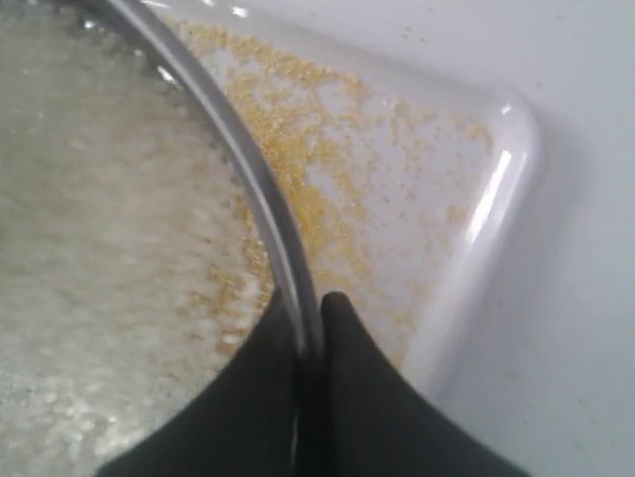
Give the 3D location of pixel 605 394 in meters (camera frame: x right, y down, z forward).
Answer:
(0.123, 0.066, 0.218)

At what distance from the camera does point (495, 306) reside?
22.1 centimetres

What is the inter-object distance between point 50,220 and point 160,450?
9.8 cm

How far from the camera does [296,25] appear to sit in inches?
8.80

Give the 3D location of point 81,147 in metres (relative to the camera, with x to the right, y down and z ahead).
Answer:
(-0.065, -0.025, 0.137)

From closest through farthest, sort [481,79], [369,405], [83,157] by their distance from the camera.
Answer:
[369,405]
[83,157]
[481,79]

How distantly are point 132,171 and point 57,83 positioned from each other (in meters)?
0.030

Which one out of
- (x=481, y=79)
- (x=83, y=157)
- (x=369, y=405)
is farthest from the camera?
(x=481, y=79)

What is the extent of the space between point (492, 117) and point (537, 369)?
4.36 inches

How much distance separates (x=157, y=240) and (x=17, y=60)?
6.1 centimetres

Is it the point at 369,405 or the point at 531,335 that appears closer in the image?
the point at 369,405

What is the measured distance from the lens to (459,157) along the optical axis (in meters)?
0.220

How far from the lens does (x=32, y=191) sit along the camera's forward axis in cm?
13.9

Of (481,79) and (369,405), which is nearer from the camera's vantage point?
(369,405)

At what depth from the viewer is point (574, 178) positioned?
0.709ft

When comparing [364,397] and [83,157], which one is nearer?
[364,397]

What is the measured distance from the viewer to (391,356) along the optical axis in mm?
224

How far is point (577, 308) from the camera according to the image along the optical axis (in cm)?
21.8

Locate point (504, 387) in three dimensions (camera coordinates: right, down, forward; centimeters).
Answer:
(8.1, 6.5, 22.2)

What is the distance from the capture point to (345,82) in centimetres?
22.3

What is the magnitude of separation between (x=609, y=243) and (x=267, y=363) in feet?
0.604

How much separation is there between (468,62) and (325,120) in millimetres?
68

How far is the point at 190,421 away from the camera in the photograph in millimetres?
72
